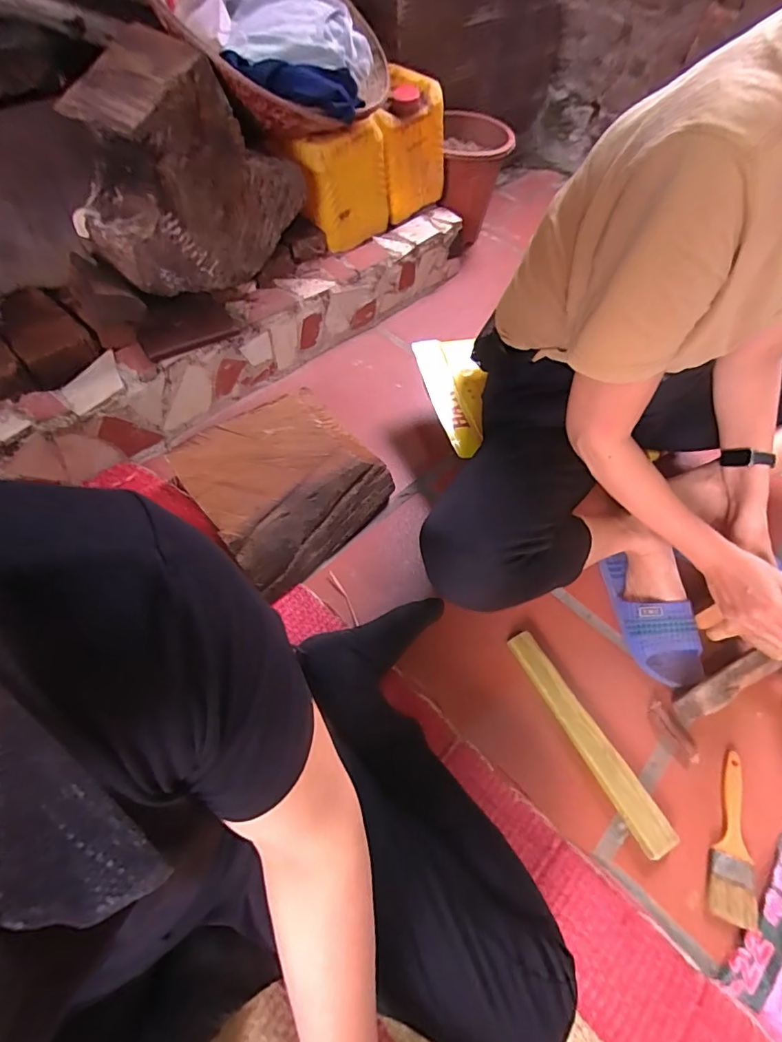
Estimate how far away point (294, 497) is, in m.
0.722
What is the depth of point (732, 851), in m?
0.566
